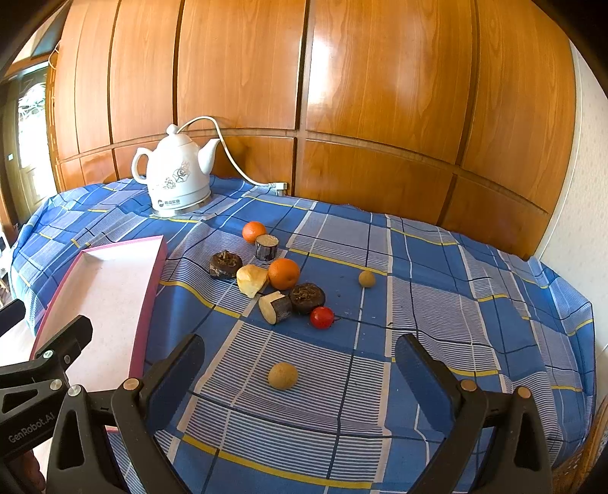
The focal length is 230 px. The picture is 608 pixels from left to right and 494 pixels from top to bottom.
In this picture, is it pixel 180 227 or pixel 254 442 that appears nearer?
pixel 254 442

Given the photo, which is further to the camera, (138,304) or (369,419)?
(138,304)

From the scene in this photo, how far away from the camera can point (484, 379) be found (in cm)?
19.7

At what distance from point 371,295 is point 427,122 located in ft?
1.324

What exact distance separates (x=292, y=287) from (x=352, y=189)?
1.111 feet

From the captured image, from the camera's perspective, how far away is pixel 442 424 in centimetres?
5.6

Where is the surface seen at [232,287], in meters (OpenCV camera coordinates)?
(-0.089, 0.029, 0.302)

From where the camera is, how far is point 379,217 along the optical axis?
0.494 metres

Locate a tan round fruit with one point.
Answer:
[282,375]

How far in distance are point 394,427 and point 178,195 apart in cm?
52.5

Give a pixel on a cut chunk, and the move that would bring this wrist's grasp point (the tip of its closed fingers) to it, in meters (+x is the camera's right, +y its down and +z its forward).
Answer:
(274,307), offset (-0.027, 0.008, 0.117)

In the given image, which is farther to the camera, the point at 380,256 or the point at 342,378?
the point at 380,256

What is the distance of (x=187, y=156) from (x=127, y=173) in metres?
0.525

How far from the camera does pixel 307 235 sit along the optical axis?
0.417 meters

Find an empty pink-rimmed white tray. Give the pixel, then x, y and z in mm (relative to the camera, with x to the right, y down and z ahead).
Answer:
[150,289], at (-188, 30, 252)

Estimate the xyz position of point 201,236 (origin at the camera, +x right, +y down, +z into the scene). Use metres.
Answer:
(-0.166, -0.050, 0.371)

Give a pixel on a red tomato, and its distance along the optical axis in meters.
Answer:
(322, 316), 0.255 meters

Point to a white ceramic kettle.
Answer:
(177, 175)

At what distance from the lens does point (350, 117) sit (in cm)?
43.2

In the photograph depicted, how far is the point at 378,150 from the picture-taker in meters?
0.462

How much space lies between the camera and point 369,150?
467 mm

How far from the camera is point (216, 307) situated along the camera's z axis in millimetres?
271
